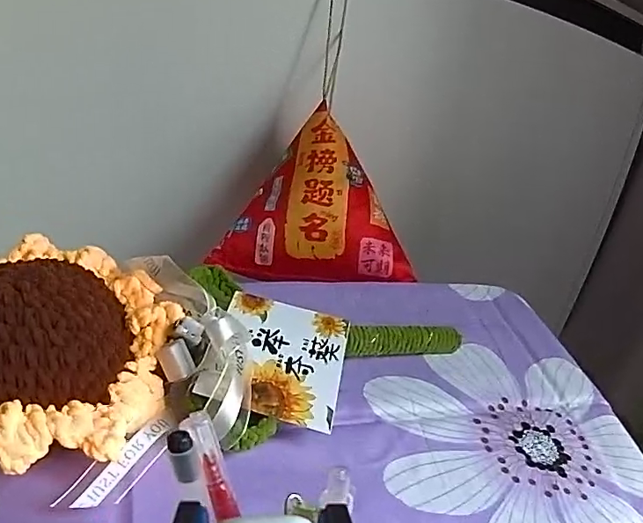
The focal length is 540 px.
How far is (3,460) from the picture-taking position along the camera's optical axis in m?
0.229

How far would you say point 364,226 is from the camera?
545 millimetres

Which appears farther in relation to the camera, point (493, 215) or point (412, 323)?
point (493, 215)

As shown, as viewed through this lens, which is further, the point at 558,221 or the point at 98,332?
the point at 558,221

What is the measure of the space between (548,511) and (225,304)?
0.907 feet

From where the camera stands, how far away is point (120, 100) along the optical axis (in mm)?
551

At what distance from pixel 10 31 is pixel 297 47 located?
0.312 meters

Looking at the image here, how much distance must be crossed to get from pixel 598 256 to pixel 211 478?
0.964m

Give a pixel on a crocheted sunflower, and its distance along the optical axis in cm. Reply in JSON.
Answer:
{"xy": [28, 346], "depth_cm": 27.0}

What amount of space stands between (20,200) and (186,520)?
582 millimetres

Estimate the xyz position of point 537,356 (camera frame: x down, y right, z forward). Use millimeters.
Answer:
(79, 201, 466)

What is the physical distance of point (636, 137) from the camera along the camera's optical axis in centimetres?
77.8

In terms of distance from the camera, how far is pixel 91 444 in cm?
25.4

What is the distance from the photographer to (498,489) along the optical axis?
0.324 meters

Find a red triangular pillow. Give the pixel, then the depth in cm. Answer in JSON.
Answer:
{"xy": [320, 203], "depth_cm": 54.5}

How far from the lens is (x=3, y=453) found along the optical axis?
9.09 inches

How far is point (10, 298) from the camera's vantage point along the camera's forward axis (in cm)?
28.1

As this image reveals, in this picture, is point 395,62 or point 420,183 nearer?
point 395,62

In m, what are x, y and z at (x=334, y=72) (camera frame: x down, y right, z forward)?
(-0.223, 0.019, 0.608)
